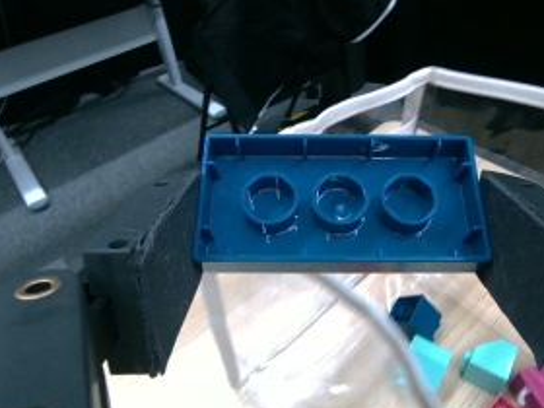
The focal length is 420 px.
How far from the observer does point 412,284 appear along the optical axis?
400mm

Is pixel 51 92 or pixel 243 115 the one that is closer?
pixel 243 115

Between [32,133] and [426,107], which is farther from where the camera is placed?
[32,133]

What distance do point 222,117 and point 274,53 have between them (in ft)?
2.600

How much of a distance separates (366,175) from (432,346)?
0.890 feet

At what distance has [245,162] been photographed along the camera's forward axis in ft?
0.363

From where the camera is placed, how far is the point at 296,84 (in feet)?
3.787

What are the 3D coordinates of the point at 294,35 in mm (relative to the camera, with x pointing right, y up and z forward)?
(57, 409, 1038)

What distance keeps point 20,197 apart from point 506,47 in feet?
5.623

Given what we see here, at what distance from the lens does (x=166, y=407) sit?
348 millimetres

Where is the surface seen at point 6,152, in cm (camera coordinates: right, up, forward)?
(-102.7, 19.9, 175.4)

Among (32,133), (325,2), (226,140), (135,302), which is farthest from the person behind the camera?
(32,133)

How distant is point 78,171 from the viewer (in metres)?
1.744

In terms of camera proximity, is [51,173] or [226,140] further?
[51,173]

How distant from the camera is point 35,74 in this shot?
178.3 cm

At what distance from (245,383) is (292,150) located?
0.963 feet

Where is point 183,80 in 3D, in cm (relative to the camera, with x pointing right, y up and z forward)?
(-42.8, 60.5, 214.5)

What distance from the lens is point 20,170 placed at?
1.710 m

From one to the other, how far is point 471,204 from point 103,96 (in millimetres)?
2307

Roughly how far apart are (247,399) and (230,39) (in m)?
0.842

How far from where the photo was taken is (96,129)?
6.438ft

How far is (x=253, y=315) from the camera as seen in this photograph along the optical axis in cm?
39.7

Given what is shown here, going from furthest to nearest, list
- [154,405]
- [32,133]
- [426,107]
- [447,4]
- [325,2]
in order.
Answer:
[32,133]
[447,4]
[325,2]
[154,405]
[426,107]
